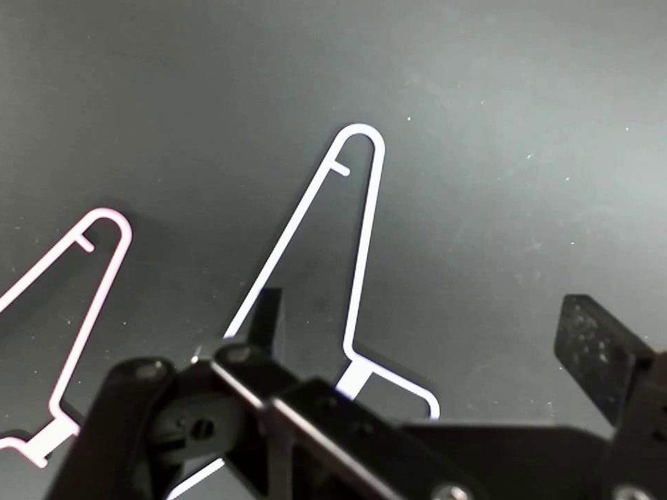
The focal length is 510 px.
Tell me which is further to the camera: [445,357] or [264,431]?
[445,357]

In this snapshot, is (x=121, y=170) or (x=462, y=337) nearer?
(x=121, y=170)

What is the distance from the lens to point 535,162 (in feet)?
1.304

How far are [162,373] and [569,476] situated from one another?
0.078 metres

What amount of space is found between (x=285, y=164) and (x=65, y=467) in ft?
1.069

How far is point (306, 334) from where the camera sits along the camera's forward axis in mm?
431

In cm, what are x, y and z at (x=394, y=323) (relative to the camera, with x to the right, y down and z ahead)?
(5.1, 6.2, 43.2)

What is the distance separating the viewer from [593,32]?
1.225 feet

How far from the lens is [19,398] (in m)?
0.437

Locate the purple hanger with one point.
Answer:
[363,242]

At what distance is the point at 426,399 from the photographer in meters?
0.454

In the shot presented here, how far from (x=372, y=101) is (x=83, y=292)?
0.905 feet

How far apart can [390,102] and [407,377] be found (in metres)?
0.233

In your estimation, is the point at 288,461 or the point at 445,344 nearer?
the point at 288,461

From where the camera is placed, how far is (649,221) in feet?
1.358

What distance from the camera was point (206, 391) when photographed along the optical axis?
0.111 metres

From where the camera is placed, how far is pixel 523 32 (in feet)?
1.219

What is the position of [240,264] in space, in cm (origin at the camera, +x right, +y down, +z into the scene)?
(-7.5, 1.2, 41.1)
